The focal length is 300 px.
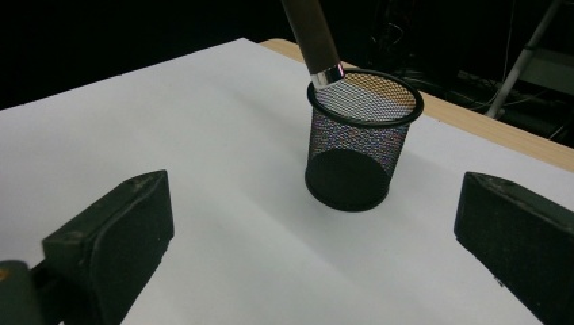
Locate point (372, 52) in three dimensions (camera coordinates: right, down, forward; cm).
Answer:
(51.3, -65.1, 173.9)

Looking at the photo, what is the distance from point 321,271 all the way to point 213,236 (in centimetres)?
9.2

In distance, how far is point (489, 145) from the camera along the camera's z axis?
341 millimetres

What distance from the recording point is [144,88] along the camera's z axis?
426 mm

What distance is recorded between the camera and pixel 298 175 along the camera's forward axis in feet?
0.984

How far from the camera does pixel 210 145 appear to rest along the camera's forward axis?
13.08 inches

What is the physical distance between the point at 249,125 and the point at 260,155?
58 mm

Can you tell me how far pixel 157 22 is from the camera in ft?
2.533

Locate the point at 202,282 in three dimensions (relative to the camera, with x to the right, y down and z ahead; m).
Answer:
(-0.061, 0.088, 0.215)

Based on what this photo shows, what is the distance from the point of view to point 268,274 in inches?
8.67

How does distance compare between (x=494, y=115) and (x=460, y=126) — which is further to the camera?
(x=494, y=115)

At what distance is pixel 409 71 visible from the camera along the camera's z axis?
1.810 m

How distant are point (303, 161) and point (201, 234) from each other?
0.423 ft

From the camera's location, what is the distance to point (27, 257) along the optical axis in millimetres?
227

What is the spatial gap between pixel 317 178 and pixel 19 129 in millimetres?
360

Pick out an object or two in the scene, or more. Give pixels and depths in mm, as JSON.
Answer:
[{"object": "cup", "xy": [355, 144], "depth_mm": 214}]

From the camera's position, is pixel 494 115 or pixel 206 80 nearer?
pixel 206 80
